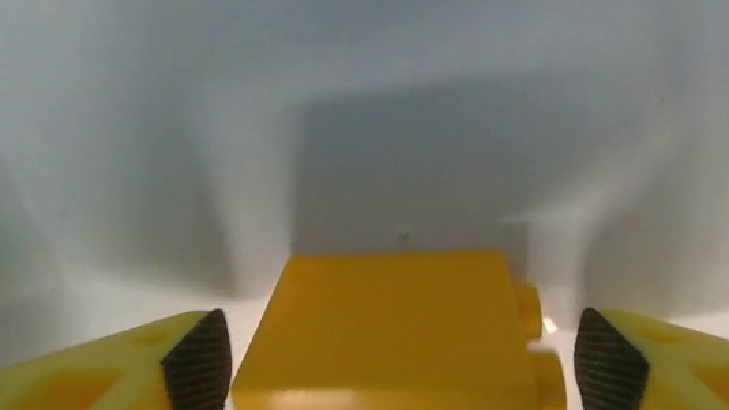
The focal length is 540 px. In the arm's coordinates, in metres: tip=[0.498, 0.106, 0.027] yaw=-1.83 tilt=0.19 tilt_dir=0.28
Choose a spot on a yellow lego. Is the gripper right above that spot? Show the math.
Yellow lego: pixel (393, 353)
Where the gripper would land: (402, 337)
Gap right in the picture ≈ 0.001 m
Gap up in the picture ≈ 0.013 m, after correcting for the viewing angle (in raw pixels, the point is below the landing spot)
Picture right, in the arm's axes = (cos(yaw), sin(yaw)) = (cos(-1.83), sin(-1.83)) = (-0.256, -0.967)
Picture up, in the arm's axes = (-sin(yaw), cos(yaw)) = (0.967, -0.256)
Move = gap right × picture right + gap up × picture up = 0.001 × (-0.256, -0.967) + 0.013 × (0.967, -0.256) = (0.012, -0.004) m
Goal = tip + move = (0.498, 0.106) + (0.012, -0.004) = (0.510, 0.102) m
Length of the move = √(0.012² + (-0.004)²) = 0.013 m
Lined up (within 0.02 m)? 0.013 < 0.02, so yes
